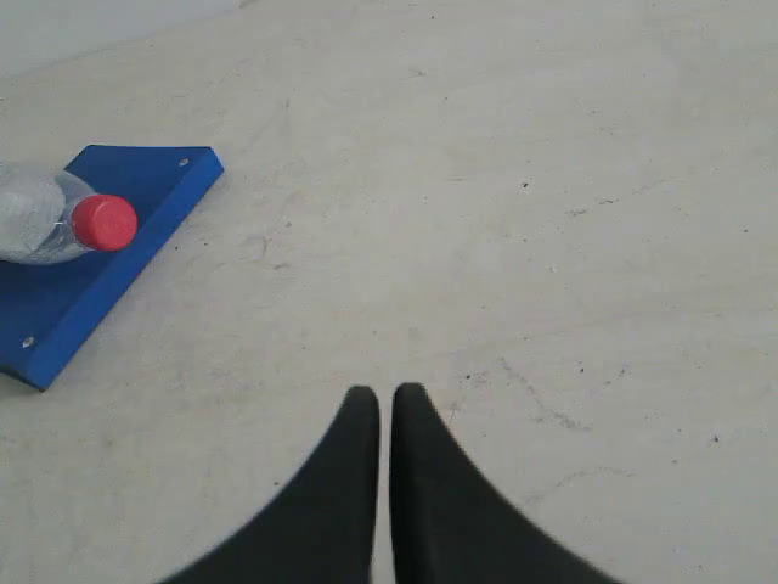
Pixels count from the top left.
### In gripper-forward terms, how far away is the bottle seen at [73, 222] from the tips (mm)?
approx. 230 mm

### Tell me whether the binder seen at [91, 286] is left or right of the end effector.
left

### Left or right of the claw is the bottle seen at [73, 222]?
left

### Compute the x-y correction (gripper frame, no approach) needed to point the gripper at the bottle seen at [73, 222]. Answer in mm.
174 mm to the left; 23 mm down

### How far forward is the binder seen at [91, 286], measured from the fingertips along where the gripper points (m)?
approx. 0.241 m

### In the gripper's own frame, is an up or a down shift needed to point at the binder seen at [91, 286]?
down

